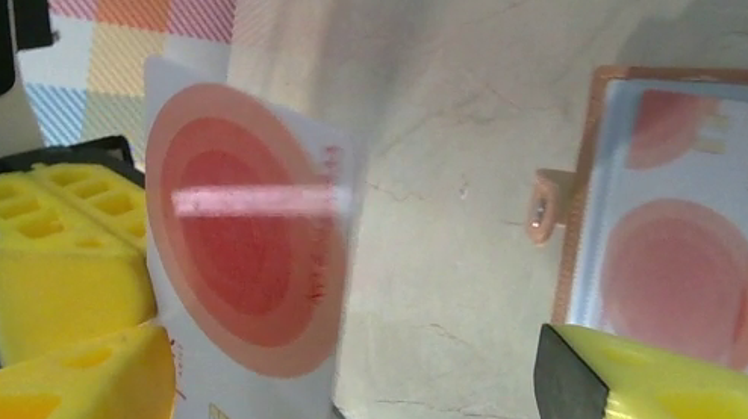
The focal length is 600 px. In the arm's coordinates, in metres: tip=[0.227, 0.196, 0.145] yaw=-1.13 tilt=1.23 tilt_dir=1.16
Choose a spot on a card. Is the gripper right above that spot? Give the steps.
Card: pixel (249, 251)
Spot straight below the gripper: (355, 356)
Error right in the picture ≈ -0.012 m
Error up in the picture ≈ 0.017 m
Picture right, in the arm's axes = (cos(yaw), sin(yaw)) = (cos(-1.13), sin(-1.13)) = (0.427, -0.904)
Picture up, in the arm's axes = (-sin(yaw), cos(yaw)) = (0.904, 0.427)
Move = error right × picture right + error up × picture up = -0.012 × (0.427, -0.904) + 0.017 × (0.904, 0.427) = (0.010, 0.018) m
New position = tip + move = (0.227, 0.196) + (0.010, 0.018) = (0.237, 0.214) m
Length of the move = √(0.010² + 0.018²) = 0.021 m
Lined up (within 0.02 m)? 0.021 ≥ 0.02, so no
